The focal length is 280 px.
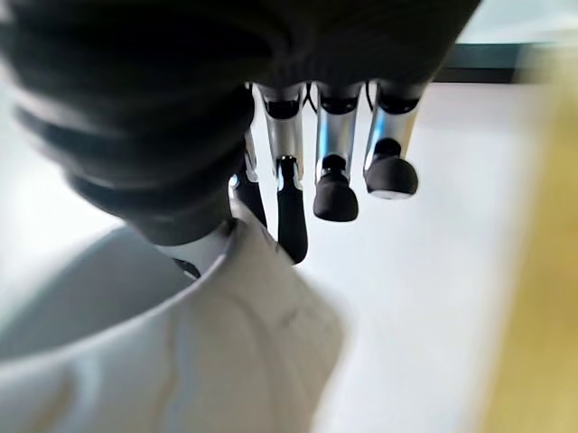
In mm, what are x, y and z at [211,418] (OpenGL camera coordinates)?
(-18, -55, -83)

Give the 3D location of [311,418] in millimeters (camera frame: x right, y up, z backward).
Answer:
(15, -75, -114)

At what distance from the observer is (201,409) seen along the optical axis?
84 mm

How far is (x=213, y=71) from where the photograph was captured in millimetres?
40

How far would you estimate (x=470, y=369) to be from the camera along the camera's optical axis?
0.19m

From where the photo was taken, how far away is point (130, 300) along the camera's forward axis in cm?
13.1

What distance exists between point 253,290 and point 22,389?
76 mm

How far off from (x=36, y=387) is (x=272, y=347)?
0.238 feet

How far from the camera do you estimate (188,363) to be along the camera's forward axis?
0.09m

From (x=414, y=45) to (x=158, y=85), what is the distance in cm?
4.2

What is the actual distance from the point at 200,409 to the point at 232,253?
0.153 ft

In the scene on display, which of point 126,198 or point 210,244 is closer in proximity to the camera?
point 126,198

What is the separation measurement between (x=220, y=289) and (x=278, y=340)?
29 millimetres

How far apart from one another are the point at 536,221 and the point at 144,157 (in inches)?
7.33

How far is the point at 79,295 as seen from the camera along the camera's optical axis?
0.13 meters

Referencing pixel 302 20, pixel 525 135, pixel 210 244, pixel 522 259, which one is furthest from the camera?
pixel 525 135

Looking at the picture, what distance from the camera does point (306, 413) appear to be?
0.365 feet

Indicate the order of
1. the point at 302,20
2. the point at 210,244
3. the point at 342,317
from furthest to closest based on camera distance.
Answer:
the point at 342,317, the point at 210,244, the point at 302,20

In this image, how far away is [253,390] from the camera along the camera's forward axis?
9.1cm

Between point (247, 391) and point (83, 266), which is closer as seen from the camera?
point (247, 391)

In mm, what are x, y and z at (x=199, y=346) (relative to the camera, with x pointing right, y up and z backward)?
(-25, -38, -92)

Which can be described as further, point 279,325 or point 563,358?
point 563,358

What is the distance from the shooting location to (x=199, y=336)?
0.305 feet
